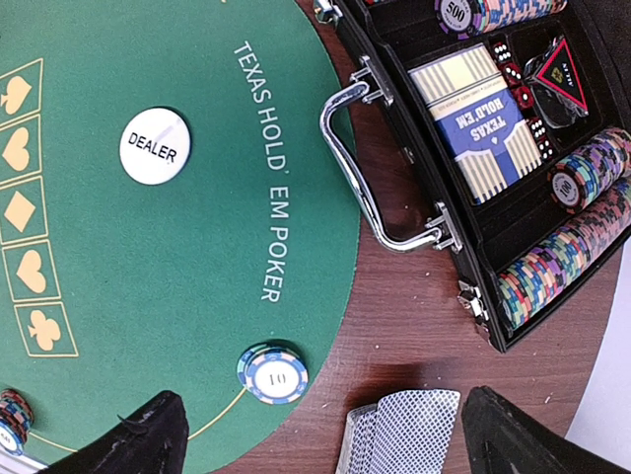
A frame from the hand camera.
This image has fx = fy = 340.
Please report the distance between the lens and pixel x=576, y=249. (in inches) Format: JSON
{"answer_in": 7.3}

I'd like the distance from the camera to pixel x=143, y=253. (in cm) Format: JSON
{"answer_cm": 19.1}

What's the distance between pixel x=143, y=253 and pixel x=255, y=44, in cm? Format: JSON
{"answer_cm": 14.9}

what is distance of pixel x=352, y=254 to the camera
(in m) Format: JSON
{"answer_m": 0.207}

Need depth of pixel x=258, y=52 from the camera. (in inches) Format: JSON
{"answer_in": 7.3}

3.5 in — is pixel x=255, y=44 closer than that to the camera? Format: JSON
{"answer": false}

